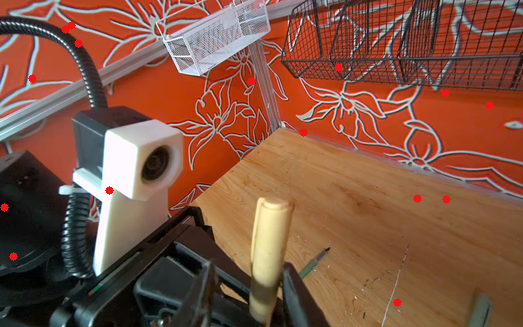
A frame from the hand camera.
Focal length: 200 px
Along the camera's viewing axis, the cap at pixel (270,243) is 8.0 cm out.
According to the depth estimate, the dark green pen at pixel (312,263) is 43.4 cm from the camera.
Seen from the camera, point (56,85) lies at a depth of 41.4 cm.
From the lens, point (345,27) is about 47.2 cm away.
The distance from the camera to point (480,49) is 35.5 cm.
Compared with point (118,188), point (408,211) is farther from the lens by 37.3 cm.
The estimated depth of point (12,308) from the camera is 13.8 cm.
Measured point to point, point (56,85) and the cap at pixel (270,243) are 60.4 cm apart.
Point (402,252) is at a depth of 41.1 cm.
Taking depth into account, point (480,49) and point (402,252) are 35.5 cm apart.
